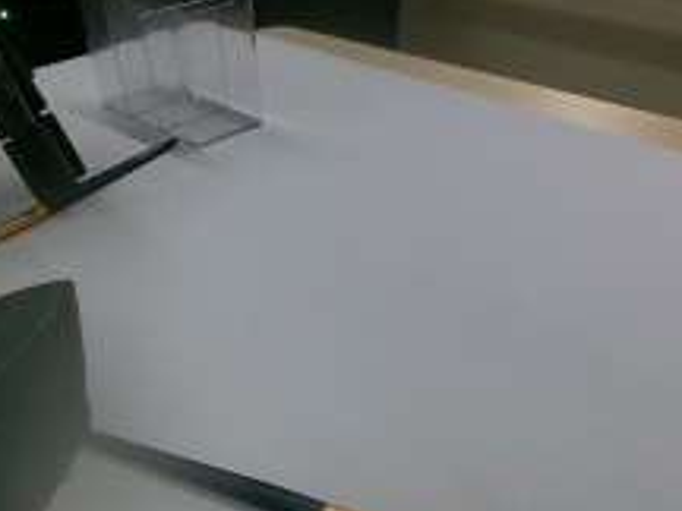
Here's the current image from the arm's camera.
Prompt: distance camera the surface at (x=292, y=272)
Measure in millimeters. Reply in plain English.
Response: It's about 326 millimetres away.

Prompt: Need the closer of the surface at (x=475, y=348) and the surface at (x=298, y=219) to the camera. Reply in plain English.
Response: The surface at (x=475, y=348) is the nearer one.

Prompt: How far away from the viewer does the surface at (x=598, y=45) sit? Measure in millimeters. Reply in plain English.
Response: Roughly 1528 millimetres.

